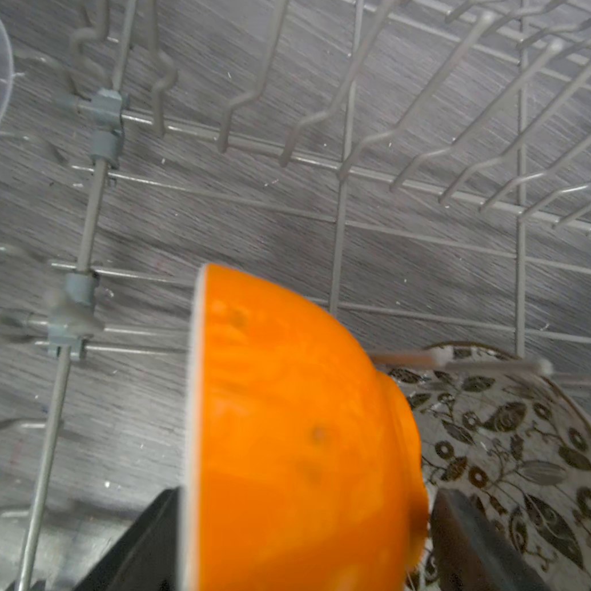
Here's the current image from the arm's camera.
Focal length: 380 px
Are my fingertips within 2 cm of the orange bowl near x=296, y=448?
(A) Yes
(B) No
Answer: B
